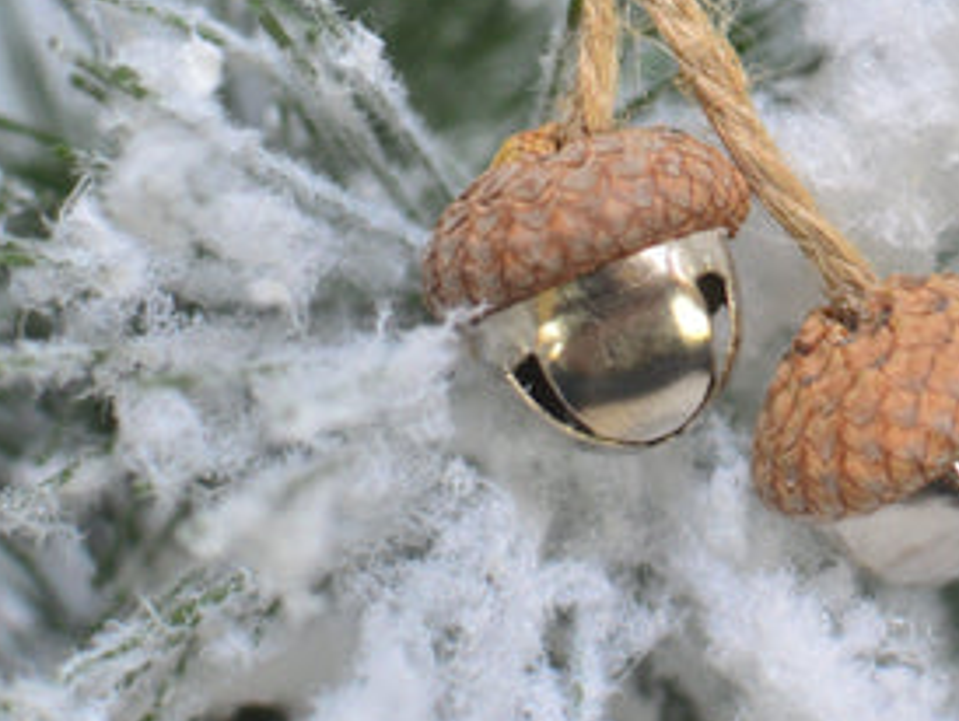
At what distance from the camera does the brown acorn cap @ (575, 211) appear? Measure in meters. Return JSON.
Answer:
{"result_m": 0.182}
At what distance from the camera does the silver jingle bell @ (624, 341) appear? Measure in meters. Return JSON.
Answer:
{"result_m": 0.184}
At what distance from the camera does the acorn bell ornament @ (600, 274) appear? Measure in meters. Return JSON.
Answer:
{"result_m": 0.185}
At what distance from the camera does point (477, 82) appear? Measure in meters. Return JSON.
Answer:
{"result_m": 0.241}
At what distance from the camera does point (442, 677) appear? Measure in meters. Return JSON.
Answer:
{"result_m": 0.186}
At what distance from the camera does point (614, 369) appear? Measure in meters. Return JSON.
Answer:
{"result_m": 0.184}
